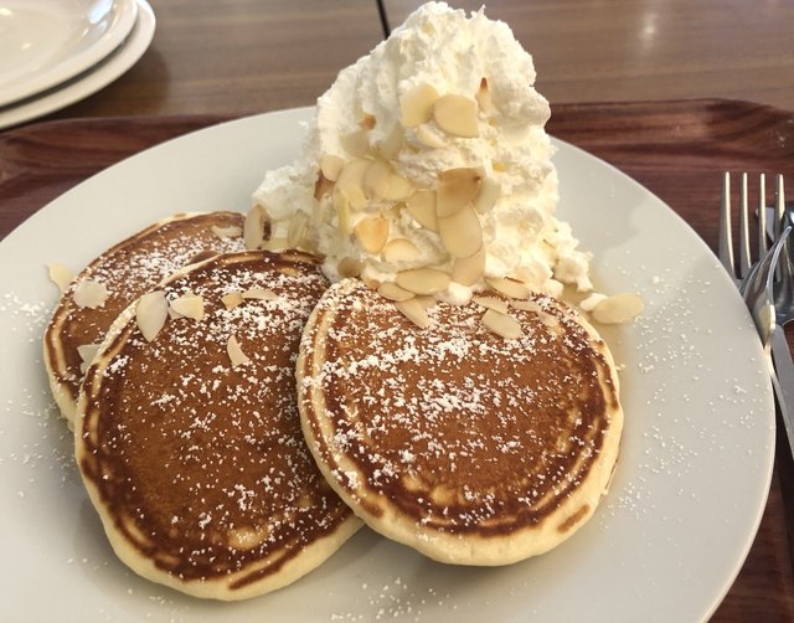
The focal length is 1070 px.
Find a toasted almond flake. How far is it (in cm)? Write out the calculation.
Position in the image: (618, 308)
Opposite edges: (593, 315), (644, 303)
Size in the image = sqrt((644 - 593)**2 + (315 - 303)**2) = 52 px
Physical size ~ 1.7 cm
Depth = focal length * physical size / size in the image = 1070 * 1.7 / 52 = 35.0 cm
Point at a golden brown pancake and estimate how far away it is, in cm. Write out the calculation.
Position in the image: (211, 434)
Opposite edges: (206, 596), (218, 256)
Size in the image = sqrt((218 - 206)**2 + (596 - 256)**2) = 340 px
Physical size ~ 9.6 cm
Depth = focal length * physical size / size in the image = 1070 * 9.6 / 340 = 30.2 cm
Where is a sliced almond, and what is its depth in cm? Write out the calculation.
Position in the image: (423, 281)
Opposite edges: (397, 279), (448, 281)
Size in the image = sqrt((448 - 397)**2 + (281 - 279)**2) = 51 px
Physical size ~ 1.6 cm
Depth = focal length * physical size / size in the image = 1070 * 1.6 / 51 = 33.6 cm
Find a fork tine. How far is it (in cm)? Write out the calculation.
Position in the image: (726, 227)
Opposite edges: (726, 171), (728, 273)
Size in the image = sqrt((728 - 726)**2 + (273 - 171)**2) = 102 px
Physical size ~ 3.7 cm
Depth = focal length * physical size / size in the image = 1070 * 3.7 / 102 = 38.8 cm
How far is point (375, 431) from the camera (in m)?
0.299
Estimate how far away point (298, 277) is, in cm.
34.6
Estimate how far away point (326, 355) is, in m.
0.312
